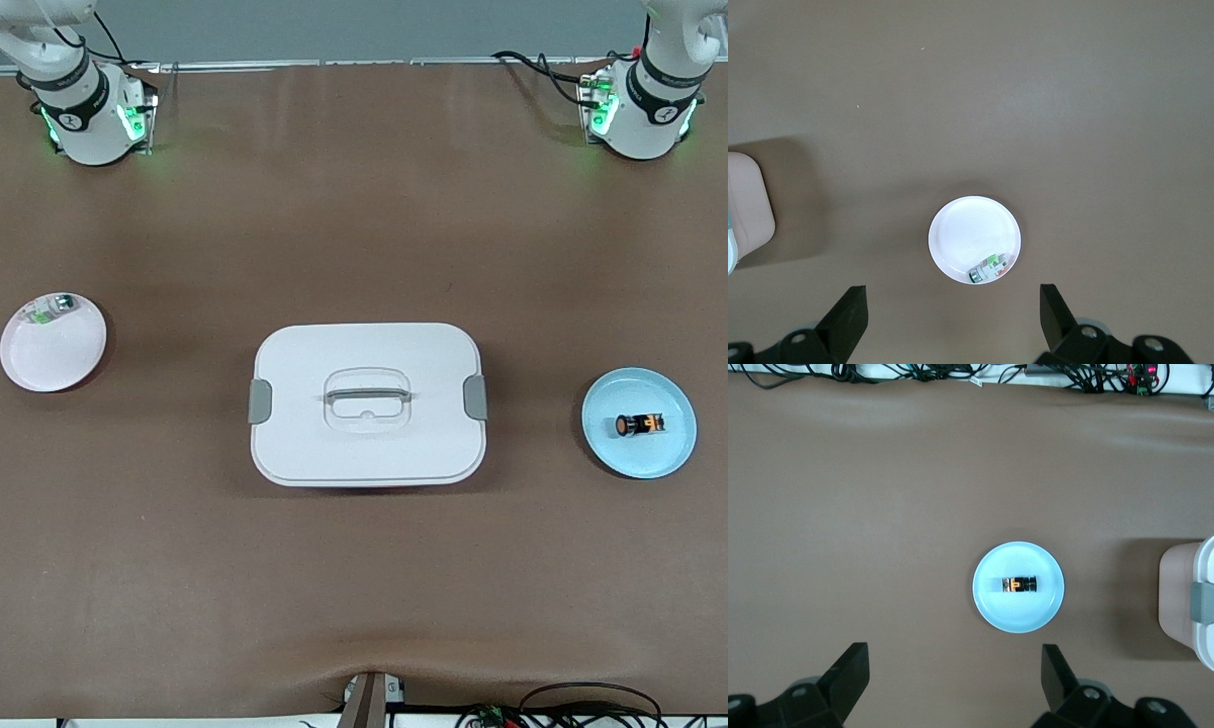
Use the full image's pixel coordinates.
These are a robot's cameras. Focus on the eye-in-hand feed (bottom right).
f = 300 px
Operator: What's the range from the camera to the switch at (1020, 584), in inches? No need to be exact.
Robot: 23
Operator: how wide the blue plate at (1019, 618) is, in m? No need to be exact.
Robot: 0.19
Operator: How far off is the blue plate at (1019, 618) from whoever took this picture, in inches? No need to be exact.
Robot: 24
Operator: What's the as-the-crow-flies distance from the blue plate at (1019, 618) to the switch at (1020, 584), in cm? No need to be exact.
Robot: 8
